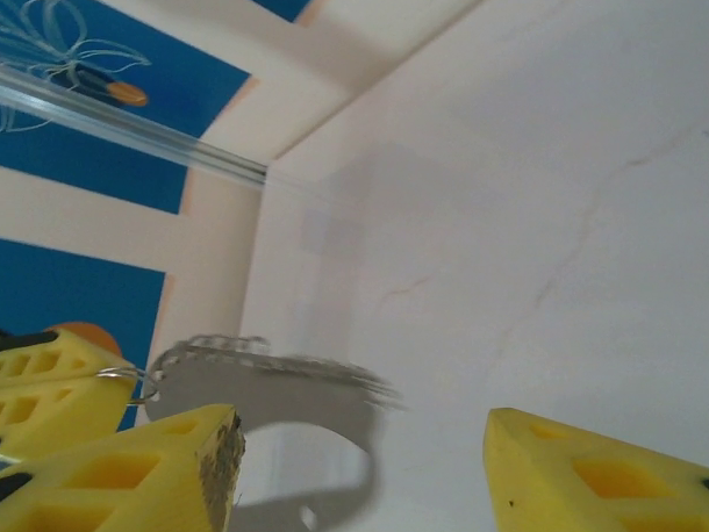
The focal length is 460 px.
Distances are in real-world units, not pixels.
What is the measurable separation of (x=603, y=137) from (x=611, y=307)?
0.120 m

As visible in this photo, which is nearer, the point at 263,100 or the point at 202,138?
the point at 263,100

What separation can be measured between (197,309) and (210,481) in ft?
2.599

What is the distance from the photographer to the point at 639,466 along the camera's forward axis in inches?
2.65

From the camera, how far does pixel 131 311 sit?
76.5 cm

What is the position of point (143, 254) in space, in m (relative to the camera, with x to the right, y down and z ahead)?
(-0.366, -0.019, 0.790)

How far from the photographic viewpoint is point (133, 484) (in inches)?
2.88

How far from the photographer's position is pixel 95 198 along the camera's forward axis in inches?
29.99

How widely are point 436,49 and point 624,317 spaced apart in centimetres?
36.4

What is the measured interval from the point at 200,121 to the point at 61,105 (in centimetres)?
21.8

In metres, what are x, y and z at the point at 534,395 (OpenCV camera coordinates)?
(0.124, 0.090, 0.314)

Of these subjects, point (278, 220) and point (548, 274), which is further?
point (278, 220)

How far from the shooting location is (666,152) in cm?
27.8

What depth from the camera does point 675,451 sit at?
0.787 ft

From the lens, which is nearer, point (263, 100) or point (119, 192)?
point (263, 100)

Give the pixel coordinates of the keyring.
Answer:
(141,378)

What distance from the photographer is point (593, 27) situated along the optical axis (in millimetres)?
341

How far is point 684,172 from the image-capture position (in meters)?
0.267
